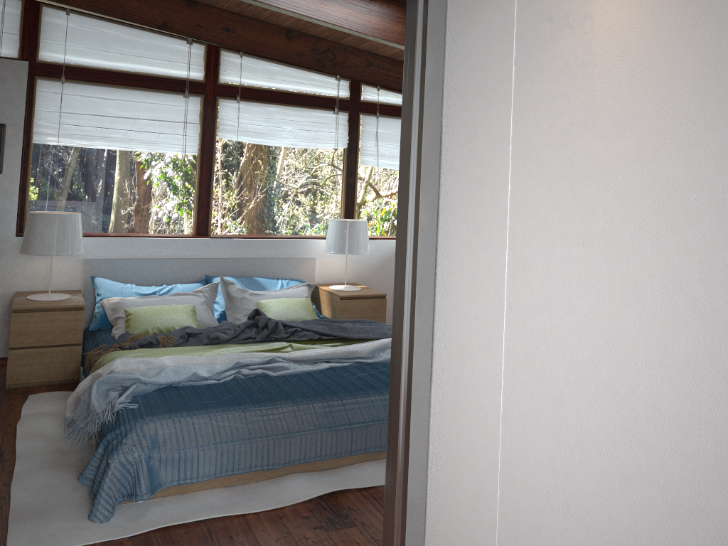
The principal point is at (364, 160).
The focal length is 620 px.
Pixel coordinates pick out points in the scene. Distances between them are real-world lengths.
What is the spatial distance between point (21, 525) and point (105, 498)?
0.30 m

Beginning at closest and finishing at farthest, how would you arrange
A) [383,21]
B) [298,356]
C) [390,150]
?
1. [298,356]
2. [383,21]
3. [390,150]

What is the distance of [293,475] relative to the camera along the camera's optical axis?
2.86 metres

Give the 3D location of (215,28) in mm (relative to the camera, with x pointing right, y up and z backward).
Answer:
(-1286, 1143, -5356)

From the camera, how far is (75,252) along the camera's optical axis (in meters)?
4.26

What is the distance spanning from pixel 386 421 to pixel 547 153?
2.43 meters

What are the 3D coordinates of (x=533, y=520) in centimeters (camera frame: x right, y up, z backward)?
(28, -60, -104)

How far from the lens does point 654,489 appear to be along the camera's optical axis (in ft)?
2.77

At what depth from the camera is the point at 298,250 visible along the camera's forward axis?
18.0 feet

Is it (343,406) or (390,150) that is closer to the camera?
(343,406)

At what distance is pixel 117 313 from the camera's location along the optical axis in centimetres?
429

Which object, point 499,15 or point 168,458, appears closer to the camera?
point 499,15

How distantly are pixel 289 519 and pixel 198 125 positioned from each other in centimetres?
339

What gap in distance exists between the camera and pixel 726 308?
773 millimetres

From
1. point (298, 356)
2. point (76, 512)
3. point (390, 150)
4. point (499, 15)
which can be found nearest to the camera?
point (499, 15)

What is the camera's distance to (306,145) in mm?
5646

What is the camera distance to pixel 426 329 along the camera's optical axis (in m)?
1.33

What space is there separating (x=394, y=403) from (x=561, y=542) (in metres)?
0.45

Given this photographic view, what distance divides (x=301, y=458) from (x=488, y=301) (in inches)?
83.1

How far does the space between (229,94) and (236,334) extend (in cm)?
224

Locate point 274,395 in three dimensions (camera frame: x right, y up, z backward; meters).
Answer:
(-0.45, -1.19, -3.13)

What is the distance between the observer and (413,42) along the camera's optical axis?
1383 mm

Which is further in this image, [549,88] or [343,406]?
[343,406]
